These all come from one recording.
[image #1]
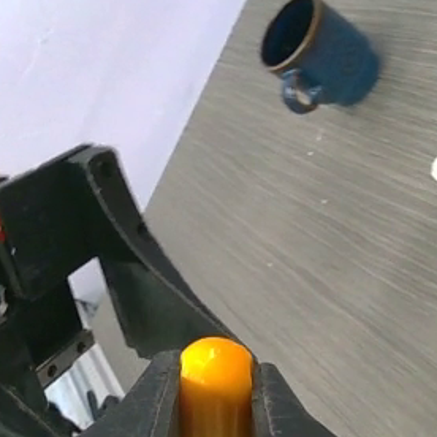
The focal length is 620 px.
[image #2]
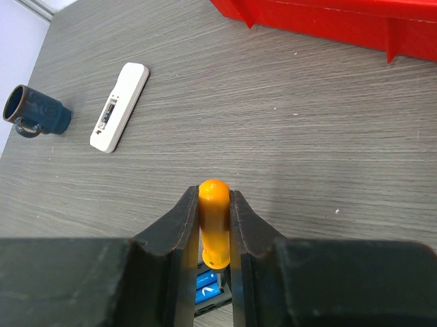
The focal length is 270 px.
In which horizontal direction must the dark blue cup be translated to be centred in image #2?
Right
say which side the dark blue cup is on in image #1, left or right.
Right
